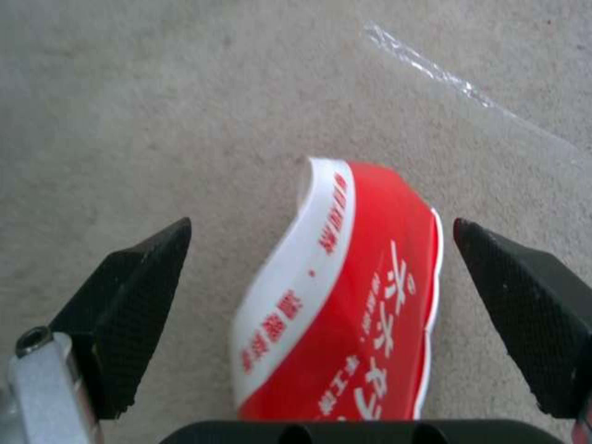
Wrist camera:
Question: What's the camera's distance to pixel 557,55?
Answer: 28.0 cm

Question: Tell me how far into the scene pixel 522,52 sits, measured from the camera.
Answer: 28.1 cm

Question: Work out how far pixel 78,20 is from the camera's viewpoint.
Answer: 28.5 cm

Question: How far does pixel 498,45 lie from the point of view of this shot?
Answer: 28.4 cm

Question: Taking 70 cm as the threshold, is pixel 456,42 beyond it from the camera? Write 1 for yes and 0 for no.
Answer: 0

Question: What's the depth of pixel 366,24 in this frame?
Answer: 29.2 cm

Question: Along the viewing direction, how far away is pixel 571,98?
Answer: 25.7 cm

